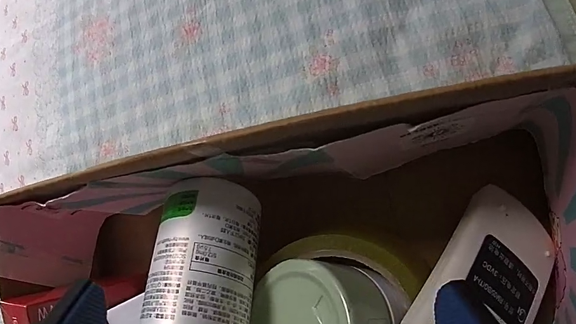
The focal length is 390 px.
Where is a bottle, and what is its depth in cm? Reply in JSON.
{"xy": [197, 298], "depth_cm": 15.0}
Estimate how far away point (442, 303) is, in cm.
10.3
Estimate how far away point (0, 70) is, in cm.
35.4
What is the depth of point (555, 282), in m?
0.15
